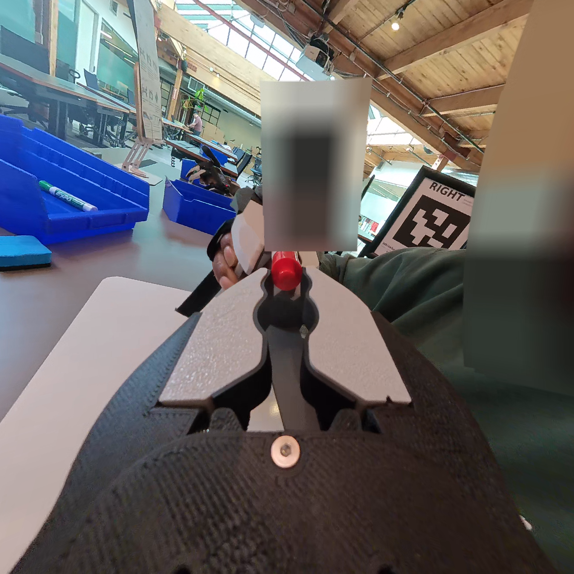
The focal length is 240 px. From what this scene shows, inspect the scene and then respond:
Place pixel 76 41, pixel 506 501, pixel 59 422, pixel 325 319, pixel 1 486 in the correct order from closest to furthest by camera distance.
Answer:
pixel 506 501 < pixel 325 319 < pixel 1 486 < pixel 59 422 < pixel 76 41

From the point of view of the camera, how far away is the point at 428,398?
6.4 cm

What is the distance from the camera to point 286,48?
480.0 centimetres

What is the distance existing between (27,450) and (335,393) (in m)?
0.23

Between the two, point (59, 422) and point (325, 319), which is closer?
point (325, 319)

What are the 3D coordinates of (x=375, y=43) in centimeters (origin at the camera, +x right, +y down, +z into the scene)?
(148.2, -406.2, 401.2)

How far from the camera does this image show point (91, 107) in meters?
3.15

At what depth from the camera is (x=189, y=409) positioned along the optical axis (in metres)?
0.06

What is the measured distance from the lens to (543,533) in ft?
0.53

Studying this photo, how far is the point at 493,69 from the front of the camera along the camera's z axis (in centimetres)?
345.9

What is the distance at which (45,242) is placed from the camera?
349mm

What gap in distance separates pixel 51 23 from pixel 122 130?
1393mm

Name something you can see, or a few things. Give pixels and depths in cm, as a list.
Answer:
- cap (285, 273): 12.6 cm
- whiteboard (93, 341): 25.8 cm
- blue bin (93, 217): 38.9 cm
- green marker (66, 196): 47.5 cm
- blue eraser (21, 251): 29.6 cm

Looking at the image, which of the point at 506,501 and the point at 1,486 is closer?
the point at 506,501

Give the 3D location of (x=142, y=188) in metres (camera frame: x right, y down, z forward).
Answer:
(-0.297, -0.202, 0.495)

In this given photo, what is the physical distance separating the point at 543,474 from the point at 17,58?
572.8cm

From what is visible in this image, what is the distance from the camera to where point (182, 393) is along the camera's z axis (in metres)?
0.07

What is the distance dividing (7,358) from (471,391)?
16.85 inches
